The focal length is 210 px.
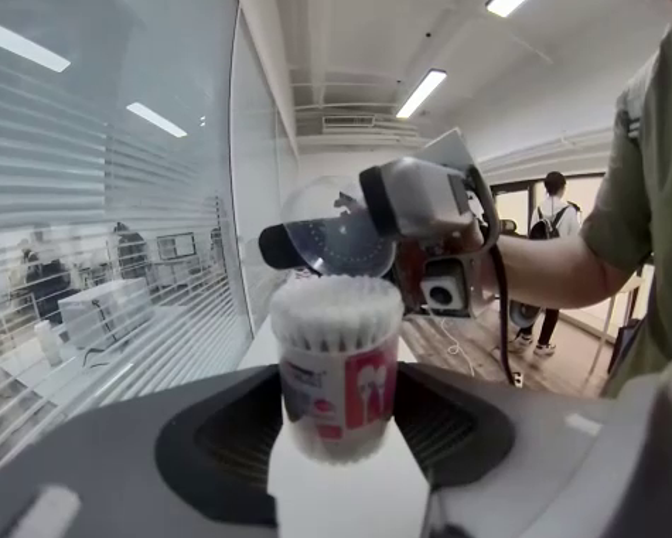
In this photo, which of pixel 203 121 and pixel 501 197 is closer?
pixel 203 121

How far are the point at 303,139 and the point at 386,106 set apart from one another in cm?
155.8

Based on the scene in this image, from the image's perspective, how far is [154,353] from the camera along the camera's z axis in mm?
322

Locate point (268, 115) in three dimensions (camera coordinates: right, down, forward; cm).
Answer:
(-50.3, -114.8, 134.0)

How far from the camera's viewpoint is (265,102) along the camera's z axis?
1.24m

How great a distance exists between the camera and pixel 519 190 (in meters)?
2.53

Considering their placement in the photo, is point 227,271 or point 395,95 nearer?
point 227,271

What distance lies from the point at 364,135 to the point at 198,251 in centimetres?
369.1

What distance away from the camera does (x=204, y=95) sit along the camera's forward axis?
48.1 centimetres

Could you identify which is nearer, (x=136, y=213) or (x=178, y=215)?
(x=136, y=213)

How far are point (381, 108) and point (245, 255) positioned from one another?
3.71 m

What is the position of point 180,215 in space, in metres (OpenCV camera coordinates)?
(-0.375, -0.127, 0.437)

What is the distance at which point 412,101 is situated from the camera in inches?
87.26

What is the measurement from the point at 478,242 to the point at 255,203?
1.10 metres

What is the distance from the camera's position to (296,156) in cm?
332.2

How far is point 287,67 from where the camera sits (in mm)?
2164

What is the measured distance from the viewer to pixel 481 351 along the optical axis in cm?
162.4

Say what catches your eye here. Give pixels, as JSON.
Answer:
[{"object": "cotton swab container", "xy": [337, 364]}, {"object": "clear round lid", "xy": [337, 230]}]
